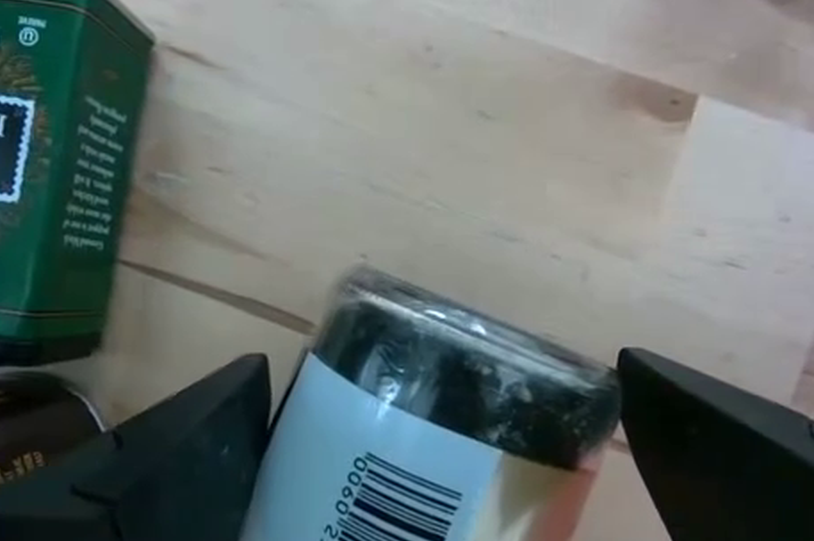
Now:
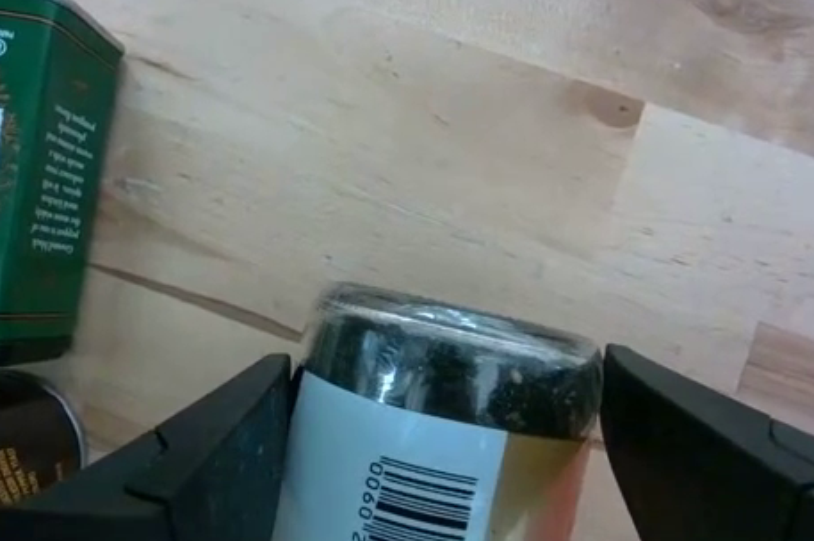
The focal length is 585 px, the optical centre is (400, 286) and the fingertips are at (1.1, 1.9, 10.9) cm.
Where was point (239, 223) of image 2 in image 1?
[271, 219]
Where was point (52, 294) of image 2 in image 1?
[82, 292]
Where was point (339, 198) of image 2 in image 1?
[374, 193]
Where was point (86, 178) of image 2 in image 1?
[117, 173]
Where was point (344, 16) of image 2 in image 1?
[383, 4]
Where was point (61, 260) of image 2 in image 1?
[91, 257]
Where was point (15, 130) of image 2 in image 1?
[46, 123]
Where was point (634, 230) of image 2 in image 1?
[685, 230]
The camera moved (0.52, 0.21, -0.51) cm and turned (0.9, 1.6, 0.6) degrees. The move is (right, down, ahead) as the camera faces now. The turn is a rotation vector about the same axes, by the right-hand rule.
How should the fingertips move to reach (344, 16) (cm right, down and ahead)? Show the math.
Match in image 1: (383, 4)
Lens distortion: small
With the camera's turn undone = (383, 4) rotated by (-0.9, -1.6, -0.6) degrees = (364, 15)
Disparity in x = 364 - 344 = 20 px
Pixels from centre = 364 - 400 = -36 px
Depth = (focal length * move right - pixels from centre * move ahead) / disparity = (585 * 0.52 - (-36) * (-0.51)) / 20 = (304.2 - 18.36) / 20 = 285.84 / 20 = 14.3 cm
Right of the camera = (x - centre x) * depth / focal length = (344 - 400) * 14.3 / 585 = -1.4 cm
Down from the camera = (y - centre y) * depth / focal length = (16 - 286) * 14.3 / 585 = -6.6 cm
Offset = (right, down, depth) - fingertips = (-1.4, -6.6, 14.3) - (1.1, 1.9, 10.9) = (-2.5, -8.5, 3.4) cm
Would closing now pinch that exact spot? no
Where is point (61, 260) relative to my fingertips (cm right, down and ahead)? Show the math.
Match in image 1: (91, 257)
Lens distortion: small
With the camera's turn undone = (91, 257) rotated by (-0.9, -1.6, -0.6) degrees = (70, 269)
Disparity in x = 70 - 61 = 9 px, too small to triangulate
Depth ~ 13.3 cm
Right of the camera = (x - centre x) * depth / focal length = (61 - 400) * 13.3 / 585 = -7.7 cm
Down from the camera = (y - centre y) * depth / focal length = (260 - 286) * 13.3 / 585 = -0.6 cm
Offset = (right, down, depth) - fingertips = (-7.7, -0.6, 13.3) - (1.1, 1.9, 10.9) = (-8.8, -2.5, 2.4) cm
Would closing now pinch that exact spot? no
